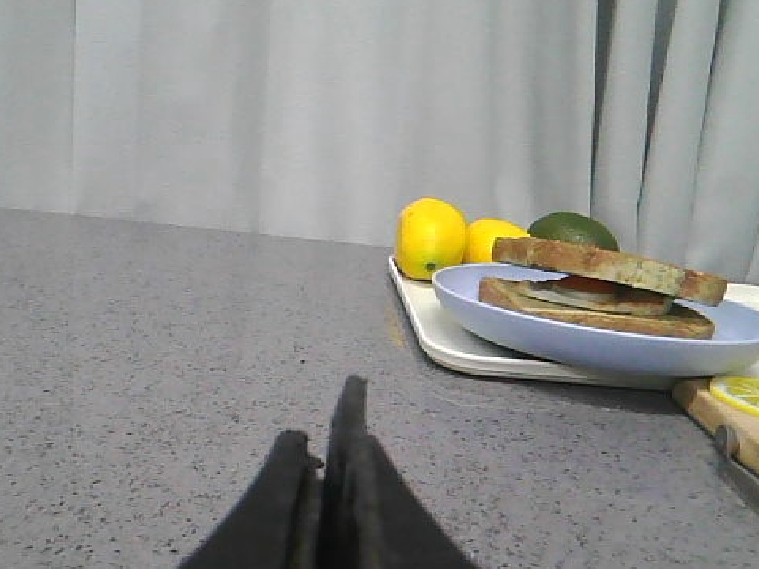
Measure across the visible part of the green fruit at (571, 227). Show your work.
Physical size ≈ 6.6 cm
Opposite edges: (534, 221), (612, 234)
Apparent size = sqrt((612 - 534)^2 + (234 - 221)^2) = 79 px
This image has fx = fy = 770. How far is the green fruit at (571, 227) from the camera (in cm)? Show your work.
Distance from the camera = focal length * physical size / apparent size = 770 * 6.6 / 79 = 64.3 cm
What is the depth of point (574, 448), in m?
0.39
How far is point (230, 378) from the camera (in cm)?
43.3
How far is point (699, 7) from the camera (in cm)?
73.9
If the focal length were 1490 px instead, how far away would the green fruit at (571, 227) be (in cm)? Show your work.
Distance from the camera = focal length * physical size / apparent size = 1490 * 6.6 / 79 = 124.5 cm
